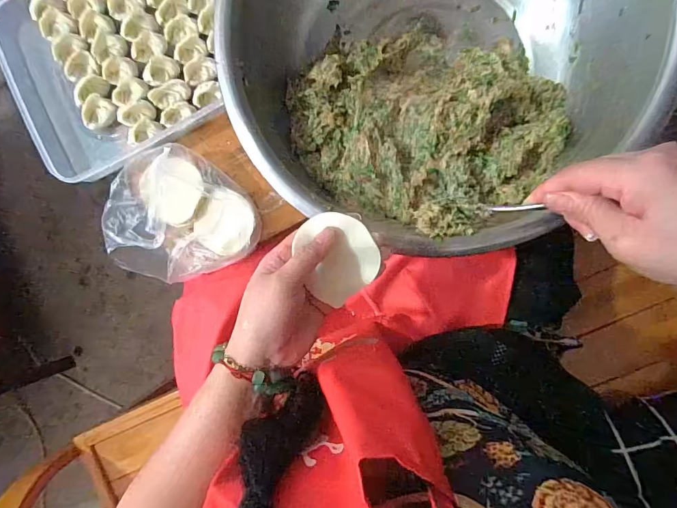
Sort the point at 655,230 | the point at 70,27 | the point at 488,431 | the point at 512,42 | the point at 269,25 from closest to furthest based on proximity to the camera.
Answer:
the point at 655,230, the point at 488,431, the point at 269,25, the point at 512,42, the point at 70,27

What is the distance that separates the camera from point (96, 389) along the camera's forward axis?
1.153m

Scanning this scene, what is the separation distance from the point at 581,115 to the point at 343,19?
0.281m

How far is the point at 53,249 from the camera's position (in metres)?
1.112

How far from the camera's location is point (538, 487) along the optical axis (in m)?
0.217

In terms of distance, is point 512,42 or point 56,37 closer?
point 512,42

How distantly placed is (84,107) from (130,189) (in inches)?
5.09

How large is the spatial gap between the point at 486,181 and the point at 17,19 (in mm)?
640

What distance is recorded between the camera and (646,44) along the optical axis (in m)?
0.335

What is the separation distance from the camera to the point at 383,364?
0.320 meters

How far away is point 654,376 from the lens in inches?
22.13

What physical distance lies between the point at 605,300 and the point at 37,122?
831mm

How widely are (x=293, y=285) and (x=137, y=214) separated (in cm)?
27.9

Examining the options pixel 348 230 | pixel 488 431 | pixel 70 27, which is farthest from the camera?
pixel 70 27

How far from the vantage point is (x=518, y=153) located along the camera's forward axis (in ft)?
1.252

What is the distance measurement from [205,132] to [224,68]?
5.43 inches

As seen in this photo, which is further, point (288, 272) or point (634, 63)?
point (634, 63)

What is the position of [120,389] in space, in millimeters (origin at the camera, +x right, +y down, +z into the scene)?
(-657, 407, 1168)

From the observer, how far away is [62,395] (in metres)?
1.140

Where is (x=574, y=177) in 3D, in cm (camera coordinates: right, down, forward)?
(15.1, -4.9, 25.3)

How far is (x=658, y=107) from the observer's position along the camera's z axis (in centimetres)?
31.4

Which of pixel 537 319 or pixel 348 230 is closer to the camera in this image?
pixel 348 230

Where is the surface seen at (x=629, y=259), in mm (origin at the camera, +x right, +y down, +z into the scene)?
(168, 3, 229)
